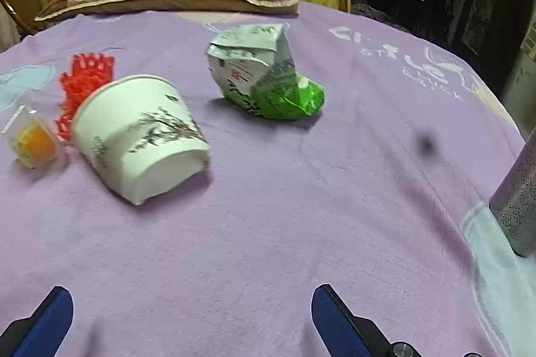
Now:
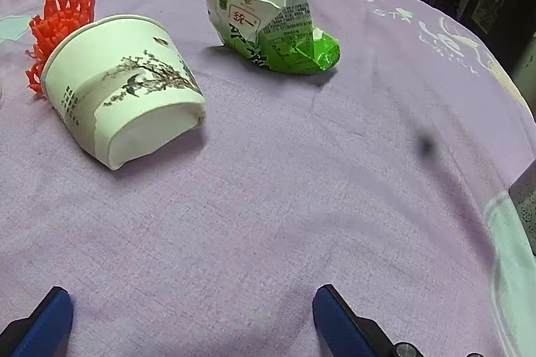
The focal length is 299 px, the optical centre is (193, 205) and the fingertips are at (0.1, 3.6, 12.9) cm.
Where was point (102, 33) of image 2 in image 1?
[123, 91]
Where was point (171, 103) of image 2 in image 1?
[183, 150]
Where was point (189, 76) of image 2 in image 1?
[196, 127]
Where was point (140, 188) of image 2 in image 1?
[160, 220]
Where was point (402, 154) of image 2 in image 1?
[380, 182]
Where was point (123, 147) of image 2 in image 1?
[145, 186]
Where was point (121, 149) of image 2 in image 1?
[143, 189]
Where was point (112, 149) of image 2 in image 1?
[136, 189]
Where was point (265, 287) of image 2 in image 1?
[262, 293]
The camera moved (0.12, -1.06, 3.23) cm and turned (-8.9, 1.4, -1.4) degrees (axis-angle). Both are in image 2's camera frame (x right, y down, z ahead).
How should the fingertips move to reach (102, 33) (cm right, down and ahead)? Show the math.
In image 1: (123, 91)
Lens distortion: too large to triangulate
Depth ~ 14.2 cm
Right of the camera ~ -5.1 cm
Down from the camera ~ -9.7 cm
Offset = (right, down, depth) - fingertips = (-5.1, -9.7, 14.2) - (0.1, 3.6, 12.9) = (-5.2, -13.3, 1.3) cm
Is that point where the fingertips would close? no
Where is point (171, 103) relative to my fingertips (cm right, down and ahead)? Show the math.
In image 1: (183, 150)
Lens distortion: small
With the camera's turn undone = (183, 150) rotated by (8.9, -1.4, 1.4) degrees = (177, 100)
Parallax in x = 177 - 171 = 6 px, too small to triangulate
Depth ~ 12.5 cm
Right of the camera ~ -1.0 cm
Down from the camera ~ -4.5 cm
Offset = (right, down, depth) - fingertips = (-1.0, -4.5, 12.5) - (0.1, 3.6, 12.9) = (-1.1, -8.1, -0.4) cm
Is that point where the fingertips would close? no
